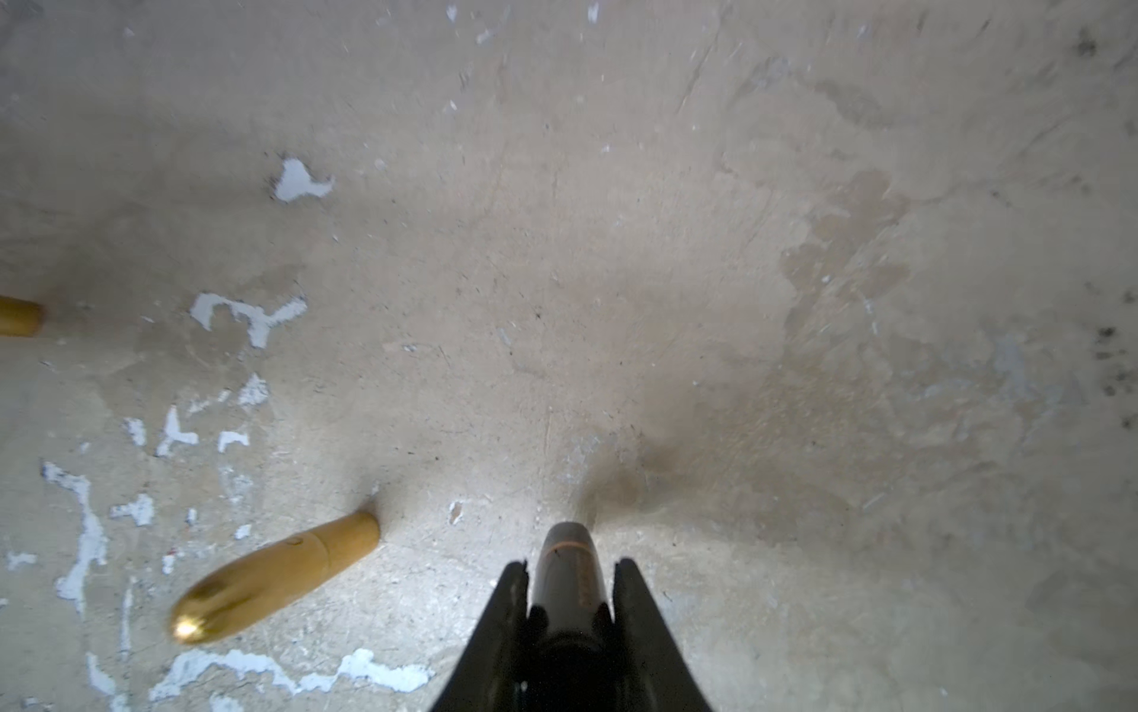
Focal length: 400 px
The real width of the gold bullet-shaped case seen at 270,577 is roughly 1.8 cm.
